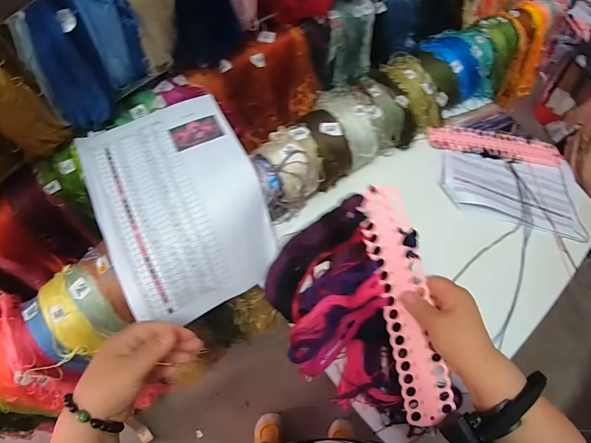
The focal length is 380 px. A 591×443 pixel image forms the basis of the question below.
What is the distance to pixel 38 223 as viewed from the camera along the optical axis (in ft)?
1.562

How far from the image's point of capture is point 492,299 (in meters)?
0.498

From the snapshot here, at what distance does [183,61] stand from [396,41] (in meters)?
0.457

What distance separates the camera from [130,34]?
15.24 inches

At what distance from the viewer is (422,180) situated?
57.4 centimetres

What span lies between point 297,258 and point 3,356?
0.434 metres

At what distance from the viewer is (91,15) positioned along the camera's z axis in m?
0.321

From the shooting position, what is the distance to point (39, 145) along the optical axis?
411mm

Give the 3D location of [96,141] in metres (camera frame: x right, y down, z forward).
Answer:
(-0.277, -0.114, 0.462)

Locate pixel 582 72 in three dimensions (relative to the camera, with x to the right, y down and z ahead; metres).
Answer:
(1.543, -0.815, 1.450)

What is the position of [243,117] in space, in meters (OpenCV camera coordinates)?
(-0.086, -0.174, 0.605)

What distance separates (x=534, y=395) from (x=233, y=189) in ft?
1.393

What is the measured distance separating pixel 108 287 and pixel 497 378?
0.450 m

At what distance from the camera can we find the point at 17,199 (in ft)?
1.449

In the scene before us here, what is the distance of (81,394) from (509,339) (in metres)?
0.550

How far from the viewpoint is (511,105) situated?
1.840 m

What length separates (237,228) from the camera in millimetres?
464
